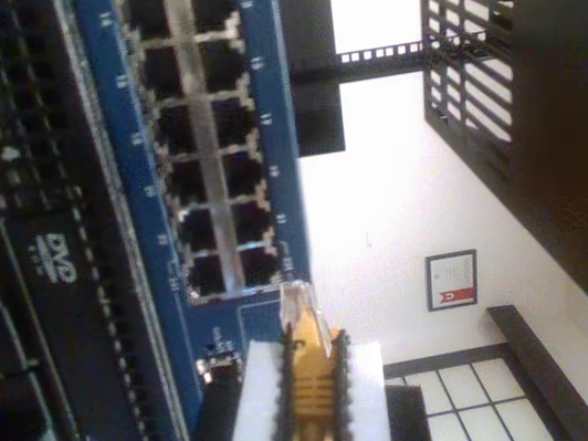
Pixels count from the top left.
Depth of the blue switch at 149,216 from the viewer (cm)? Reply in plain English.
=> I'd estimate 17.6 cm.
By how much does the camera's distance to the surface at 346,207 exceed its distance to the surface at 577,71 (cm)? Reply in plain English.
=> 390.2 cm behind.
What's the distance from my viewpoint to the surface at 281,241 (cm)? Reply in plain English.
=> 18.6 cm from the camera.
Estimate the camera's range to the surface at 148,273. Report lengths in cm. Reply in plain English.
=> The camera is 18.4 cm from the surface at 148,273.
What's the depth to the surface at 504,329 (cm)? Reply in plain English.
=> The surface at 504,329 sits about 482.3 cm away.
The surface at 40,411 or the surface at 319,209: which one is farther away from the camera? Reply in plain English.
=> The surface at 319,209 is deeper.
